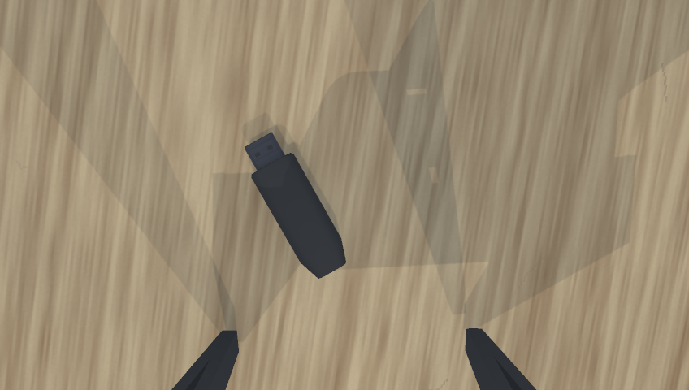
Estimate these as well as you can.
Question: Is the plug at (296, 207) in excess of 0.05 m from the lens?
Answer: yes

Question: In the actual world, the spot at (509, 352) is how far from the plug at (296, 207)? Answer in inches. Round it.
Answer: 3

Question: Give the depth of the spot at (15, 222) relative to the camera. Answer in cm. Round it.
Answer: 11

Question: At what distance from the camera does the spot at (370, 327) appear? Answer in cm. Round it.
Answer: 12

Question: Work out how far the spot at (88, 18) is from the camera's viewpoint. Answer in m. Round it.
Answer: 0.11

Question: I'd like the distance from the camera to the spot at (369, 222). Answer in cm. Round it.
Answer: 12

